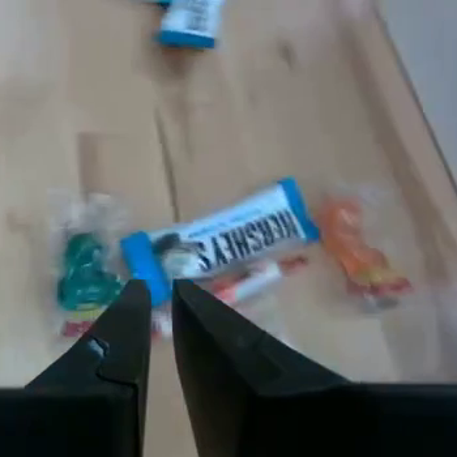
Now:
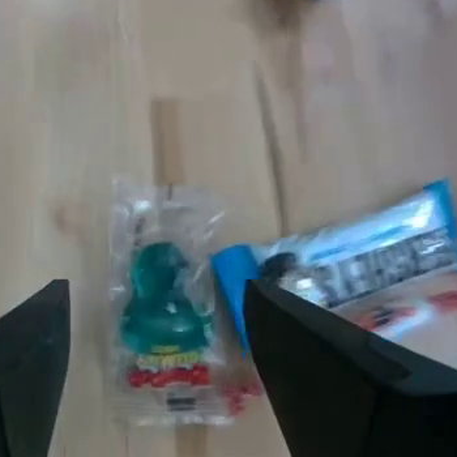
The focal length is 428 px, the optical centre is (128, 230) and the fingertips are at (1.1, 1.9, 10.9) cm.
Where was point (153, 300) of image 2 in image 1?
[78, 273]
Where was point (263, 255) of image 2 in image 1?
[155, 236]
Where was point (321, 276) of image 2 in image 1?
[198, 249]
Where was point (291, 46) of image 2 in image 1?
[182, 89]
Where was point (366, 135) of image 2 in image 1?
[236, 148]
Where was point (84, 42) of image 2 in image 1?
[27, 96]
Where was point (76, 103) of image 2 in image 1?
[21, 141]
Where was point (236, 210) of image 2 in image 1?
[140, 207]
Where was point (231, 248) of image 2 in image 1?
[135, 234]
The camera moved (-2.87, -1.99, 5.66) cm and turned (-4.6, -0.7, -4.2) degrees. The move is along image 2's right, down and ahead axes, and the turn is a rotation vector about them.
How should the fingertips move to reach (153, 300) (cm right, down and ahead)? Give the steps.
Same point in image 1: (78, 273)
Lens distortion: small
Corrected for the turn = (78, 273) rotated by (4.6, 0.7, 4.2) degrees = (82, 235)
Disparity in x = 82 - 153 = -71 px
Pixels from centre = 82 - 128 = -46 px
Depth = (focal length * move right - pixels from centre * move ahead) / disparity = (428 * (-2.87) - (-46) * 5.66) / (-71) = (-1228.36 - (-260.36)) / (-71) = -968 / (-71) = 13.6 cm
Right of the camera = (x - centre x) * depth / focal length = (153 - 128) * 13.6 / 428 = 0.8 cm
Down from the camera = (y - centre y) * depth / focal length = (300 - 230) * 13.6 / 428 = 2.2 cm
Offset = (right, down, depth) - fingertips = (0.8, 2.2, 13.6) - (1.1, 1.9, 10.9) = (-0.3, 0.3, 2.7) cm
Between the fingers? no
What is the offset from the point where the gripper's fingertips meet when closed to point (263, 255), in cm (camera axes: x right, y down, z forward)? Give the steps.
Same point in image 1: (155, 236)
Lens distortion: small
Corrected for the turn = (155, 236) rotated by (4.6, 0.7, 4.2) degrees = (161, 204)
Disparity in x = 161 - 263 = -102 px
Pixels from centre = 161 - 128 = 33 px
Depth = (focal length * move right - pixels from centre * move ahead) / disparity = (428 * (-2.87) - 33 * 5.66) / (-102) = (-1228.36 - 186.78) / (-102) = -1415.14 / (-102) = 13.9 cm
Right of the camera = (x - centre x) * depth / focal length = (263 - 128) * 13.9 / 428 = 4.4 cm
Down from the camera = (y - centre y) * depth / focal length = (255 - 230) * 13.9 / 428 = 0.8 cm
Offset = (right, down, depth) - fingertips = (4.4, 0.8, 13.9) - (1.1, 1.9, 10.9) = (3.3, -1.1, 3.0) cm
Between the fingers? no
